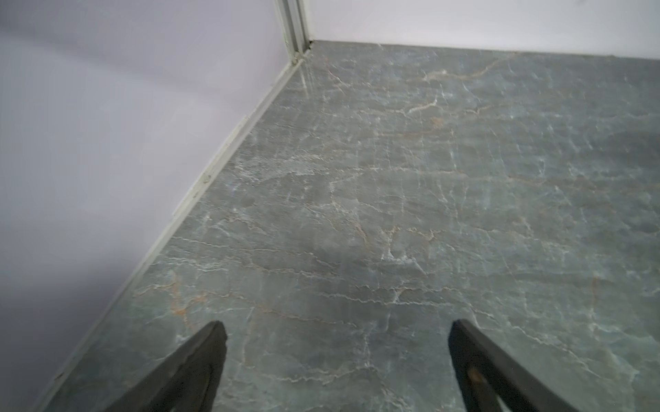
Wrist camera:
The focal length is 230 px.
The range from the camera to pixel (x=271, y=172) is 10.1 inches.
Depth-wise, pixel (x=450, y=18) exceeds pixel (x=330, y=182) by 4.2 inches.
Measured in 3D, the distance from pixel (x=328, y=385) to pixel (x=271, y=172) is 7.5 inches.
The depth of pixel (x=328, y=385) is 6.0 inches.
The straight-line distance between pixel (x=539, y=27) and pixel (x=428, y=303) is 15.5 inches.
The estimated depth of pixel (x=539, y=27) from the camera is 12.5 inches.
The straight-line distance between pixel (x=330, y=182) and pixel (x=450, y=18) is 12.5 inches.
